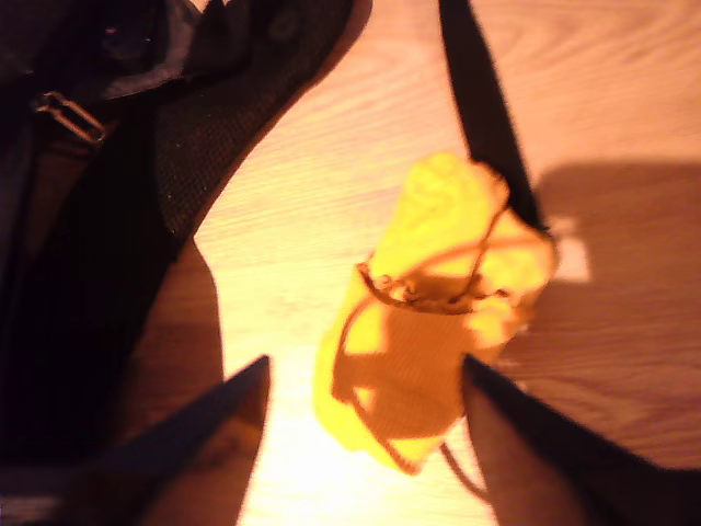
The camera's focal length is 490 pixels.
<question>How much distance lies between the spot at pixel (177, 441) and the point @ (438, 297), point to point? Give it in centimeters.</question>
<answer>16.3cm</answer>
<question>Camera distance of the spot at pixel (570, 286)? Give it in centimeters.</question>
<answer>25.0cm</answer>
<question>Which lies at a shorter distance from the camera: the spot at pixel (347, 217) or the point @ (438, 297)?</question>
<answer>The point @ (438, 297)</answer>
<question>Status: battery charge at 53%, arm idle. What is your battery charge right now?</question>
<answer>53%.</answer>
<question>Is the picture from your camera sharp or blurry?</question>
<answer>Somewhat blurry.</answer>
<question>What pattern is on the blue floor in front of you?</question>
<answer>The floor isn't blue; it's light brown with wood grain.</answer>
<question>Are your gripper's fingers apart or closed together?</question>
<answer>Apart.</answer>
